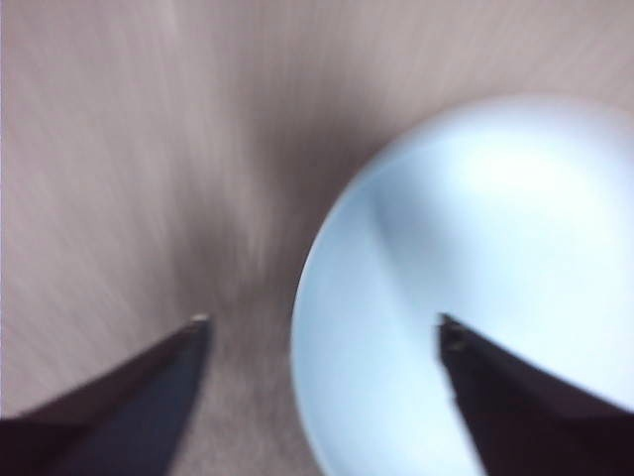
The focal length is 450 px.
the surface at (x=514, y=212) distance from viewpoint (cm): 24.8
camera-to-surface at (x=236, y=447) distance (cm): 23.1
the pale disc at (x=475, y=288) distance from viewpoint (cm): 24.1
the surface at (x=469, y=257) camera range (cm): 24.5
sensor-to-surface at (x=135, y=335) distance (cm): 24.6
